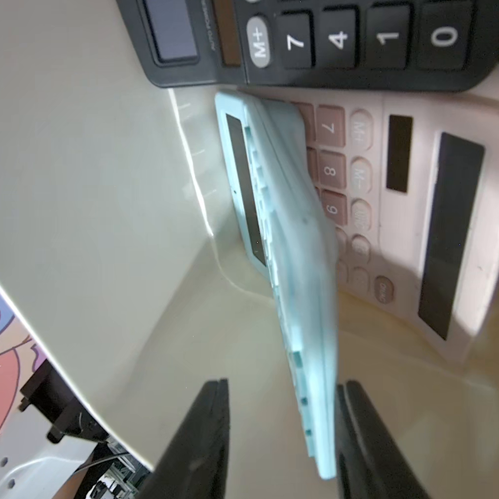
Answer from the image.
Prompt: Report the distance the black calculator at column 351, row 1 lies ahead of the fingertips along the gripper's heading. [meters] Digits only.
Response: 0.065

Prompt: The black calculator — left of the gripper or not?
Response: no

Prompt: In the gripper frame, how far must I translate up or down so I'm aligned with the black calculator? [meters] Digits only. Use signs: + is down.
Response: -0.097

